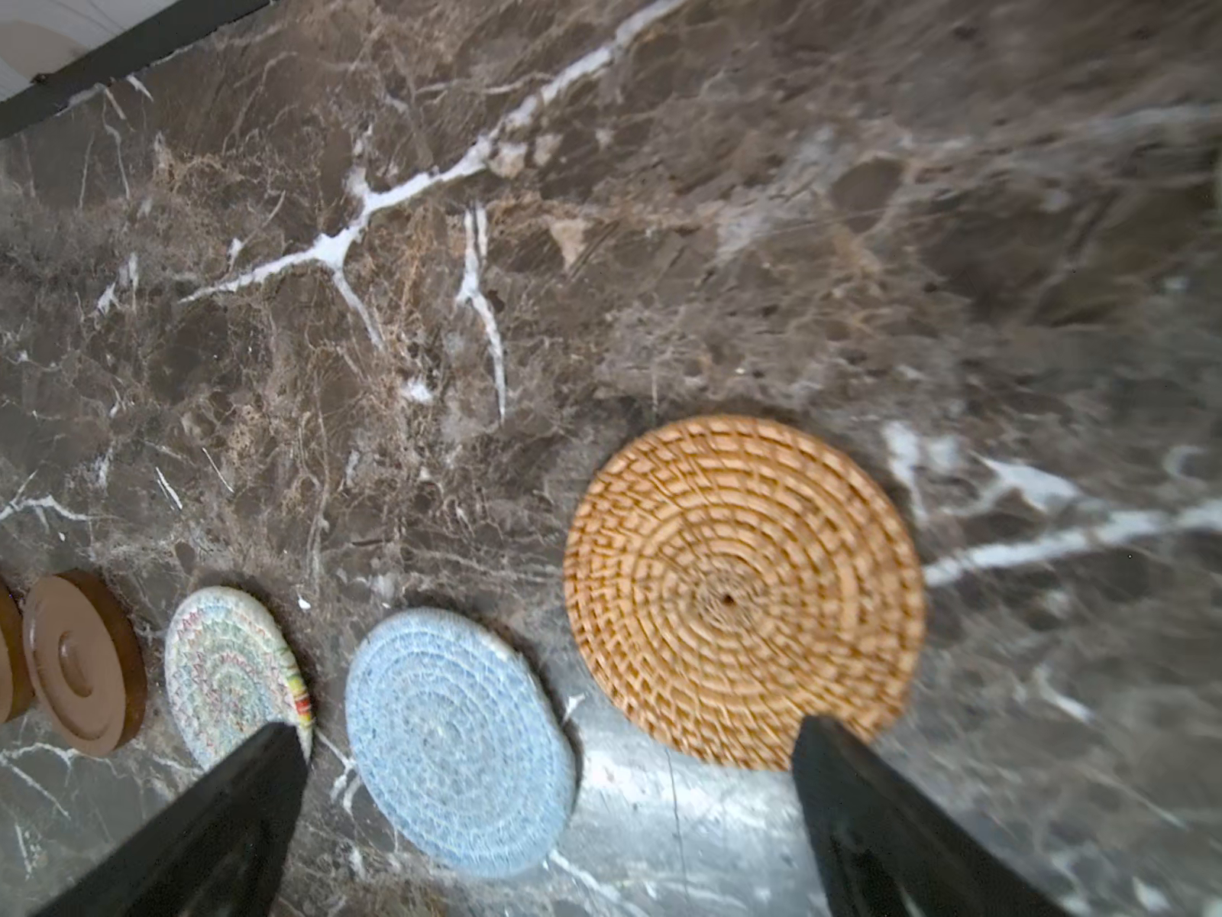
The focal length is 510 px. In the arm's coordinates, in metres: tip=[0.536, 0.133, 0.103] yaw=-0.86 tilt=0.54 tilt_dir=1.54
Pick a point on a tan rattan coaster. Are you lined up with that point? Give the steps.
Tan rattan coaster: at (745, 600)
Spot straight below the gripper: (651, 594)
Gap right in the image ≈ 0.029 m
Gap up in the image ≈ 0.001 m
Image right, in the arm's axes = (cos(yaw), sin(yaw)) = (cos(-0.86), sin(-0.86)) = (0.652, -0.758)
Image up, in the arm's axes = (-sin(yaw), cos(yaw)) = (0.758, 0.652)
Move = gap right × image right + gap up × image up = 0.029 × (0.652, -0.758) + 0.001 × (0.758, 0.652) = (0.020, -0.021) m
Goal = tip + move = (0.536, 0.133) + (0.020, -0.021) = (0.556, 0.112) m
Length of the move = √(0.020² + (-0.021)²) = 0.029 m
Lined up (within 0.02 m)? 0.029 ≥ 0.02, so no
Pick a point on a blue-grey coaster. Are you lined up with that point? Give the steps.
Blue-grey coaster: at (460, 750)
Spot straight below the gripper: (651, 594)
Gap right in the image ≈ -0.075 m
Gap up in the image ≈ -0.074 m
Image right, in the arm's axes = (cos(yaw), sin(yaw)) = (cos(-0.86), sin(-0.86)) = (0.652, -0.758)
Image up, in the arm's axes = (-sin(yaw), cos(yaw)) = (0.758, 0.652)
Move = gap right × image right + gap up × image up = -0.075 × (0.652, -0.758) + (-0.074) × (0.758, 0.652) = (-0.105, 0.009) m
Goal = tip + move = (0.536, 0.133) + (-0.105, 0.009) = (0.431, 0.142) m
Length of the move = √((-0.105)² + 0.009²) = 0.105 m
Lined up (within 0.02 m)? 0.105 ≥ 0.02, so no
